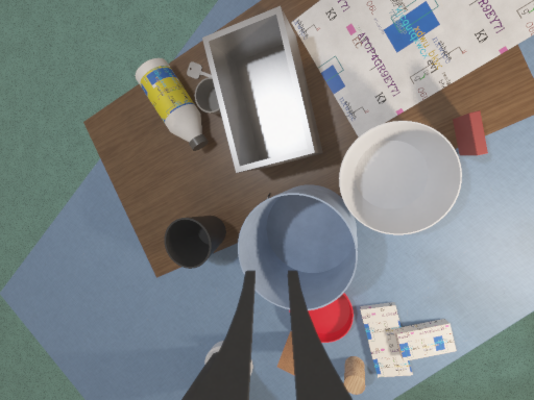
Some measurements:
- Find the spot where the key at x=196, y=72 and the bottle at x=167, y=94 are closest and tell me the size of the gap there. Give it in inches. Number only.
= 0.7
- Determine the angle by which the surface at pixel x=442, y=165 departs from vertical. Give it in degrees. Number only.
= 14
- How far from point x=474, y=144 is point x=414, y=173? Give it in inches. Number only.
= 3.7
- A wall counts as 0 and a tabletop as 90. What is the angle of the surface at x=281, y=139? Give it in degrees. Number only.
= 90
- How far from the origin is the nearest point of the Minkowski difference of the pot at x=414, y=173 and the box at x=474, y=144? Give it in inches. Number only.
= 1.0
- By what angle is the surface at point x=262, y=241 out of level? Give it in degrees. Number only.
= 89
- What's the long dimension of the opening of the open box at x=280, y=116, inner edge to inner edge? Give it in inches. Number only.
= 6.8
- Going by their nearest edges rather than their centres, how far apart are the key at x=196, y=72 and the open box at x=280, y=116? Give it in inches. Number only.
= 1.3
